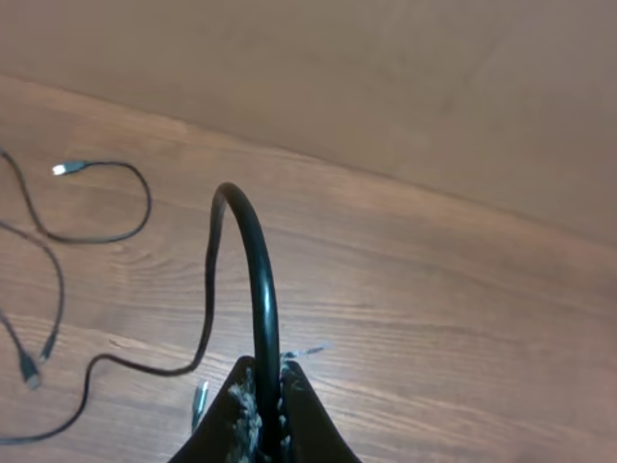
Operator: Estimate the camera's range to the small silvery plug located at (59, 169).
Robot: 589 mm
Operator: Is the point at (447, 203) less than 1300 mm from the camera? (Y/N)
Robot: Y
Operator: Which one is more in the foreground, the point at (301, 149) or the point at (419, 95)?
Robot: the point at (419, 95)
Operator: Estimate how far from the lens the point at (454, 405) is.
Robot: 611 mm
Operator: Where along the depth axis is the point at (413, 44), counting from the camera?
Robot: 560 mm
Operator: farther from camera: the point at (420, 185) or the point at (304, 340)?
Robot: the point at (420, 185)
